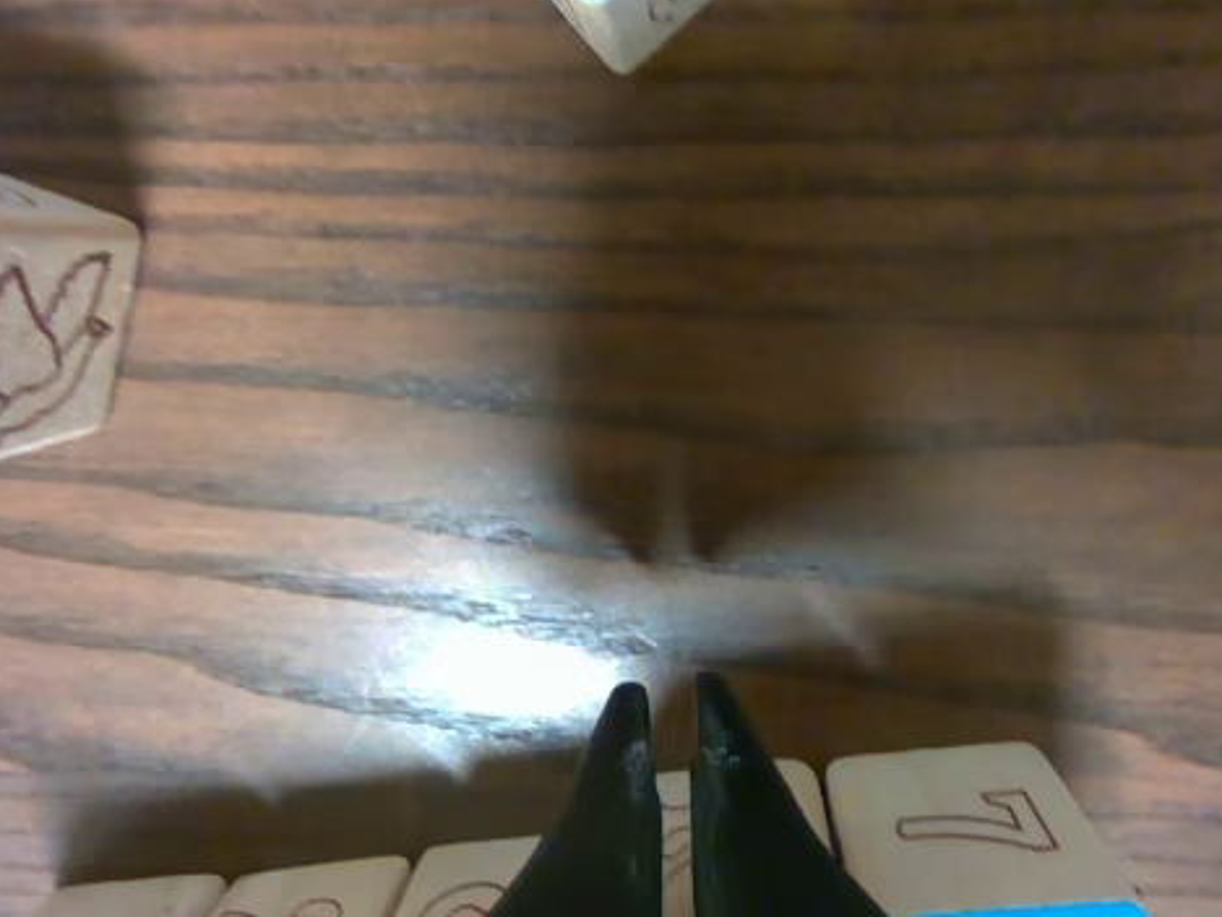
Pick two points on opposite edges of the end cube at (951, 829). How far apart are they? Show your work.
Real size ≈ 3.0 cm
Edge pixels: (835, 829), (1093, 829)
Size in pixels = 1093 − 835 = 258 px
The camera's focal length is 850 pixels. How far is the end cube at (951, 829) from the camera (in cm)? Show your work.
Depth = focal length × real size / size in pixels = 850 × 3.0 / 258 = 9.9 cm
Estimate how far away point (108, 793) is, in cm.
12.9
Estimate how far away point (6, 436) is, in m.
0.099
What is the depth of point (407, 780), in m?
0.125
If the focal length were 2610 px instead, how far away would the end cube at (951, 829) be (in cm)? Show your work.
Depth = focal length × real size / size in pixels = 2610 × 3.0 / 258 = 30.3 cm
